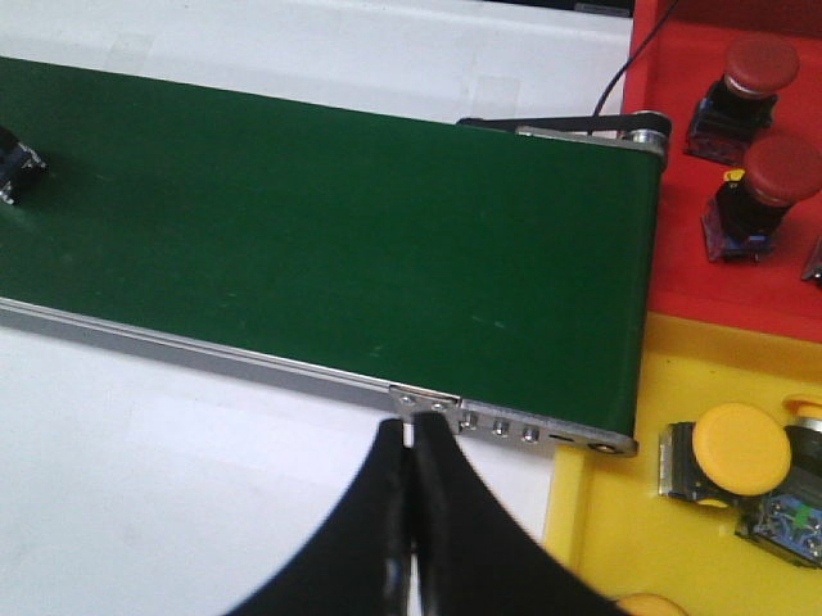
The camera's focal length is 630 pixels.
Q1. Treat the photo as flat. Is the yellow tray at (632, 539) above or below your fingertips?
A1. Below

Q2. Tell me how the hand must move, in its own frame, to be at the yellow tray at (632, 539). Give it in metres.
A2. 0.111 metres to the right, 0.157 metres down and 0.155 metres forward

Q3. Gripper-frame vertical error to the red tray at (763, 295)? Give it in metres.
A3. 0.058 metres down

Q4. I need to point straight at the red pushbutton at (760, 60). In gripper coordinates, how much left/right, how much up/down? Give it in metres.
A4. 0.183 metres to the right and 0.069 metres up

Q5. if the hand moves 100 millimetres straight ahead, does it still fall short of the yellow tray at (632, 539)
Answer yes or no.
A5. Yes

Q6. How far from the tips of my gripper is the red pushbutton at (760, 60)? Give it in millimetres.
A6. Approx. 319 millimetres

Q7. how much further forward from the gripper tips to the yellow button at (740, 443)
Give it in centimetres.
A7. Approx. 12.1 centimetres

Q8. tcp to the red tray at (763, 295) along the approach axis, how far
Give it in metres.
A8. Approx. 0.239 metres

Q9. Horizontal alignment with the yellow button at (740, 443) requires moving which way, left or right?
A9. Right

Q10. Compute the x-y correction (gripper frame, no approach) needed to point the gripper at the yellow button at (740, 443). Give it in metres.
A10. 0.134 metres to the right and 0.078 metres down

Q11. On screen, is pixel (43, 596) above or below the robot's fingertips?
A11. Below

